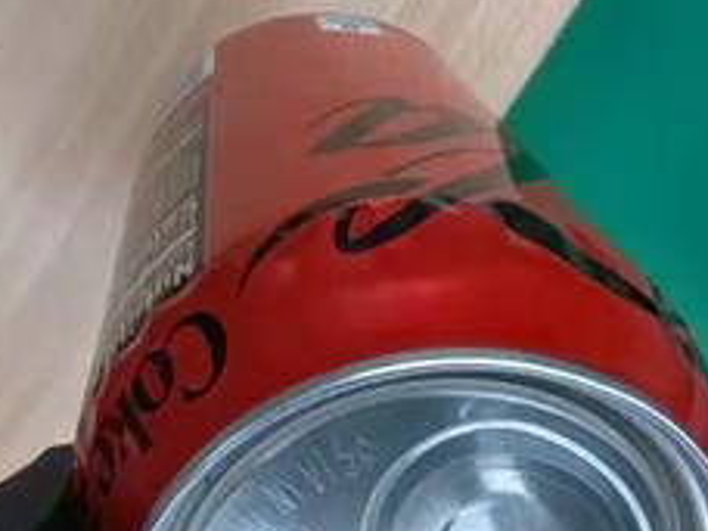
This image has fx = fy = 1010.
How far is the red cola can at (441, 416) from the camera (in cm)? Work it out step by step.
True size ~ 5.7 cm
Opposite edges: (78, 477), (706, 372)
Size in pixels = sqrt((706 - 78)**2 + (477 - 372)**2) = 637 px
Depth = focal length * true size / size in pixels = 1010 * 5.7 / 637 = 9.0 cm
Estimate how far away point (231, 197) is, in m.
0.102
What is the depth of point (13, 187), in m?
0.212
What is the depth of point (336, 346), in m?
0.080
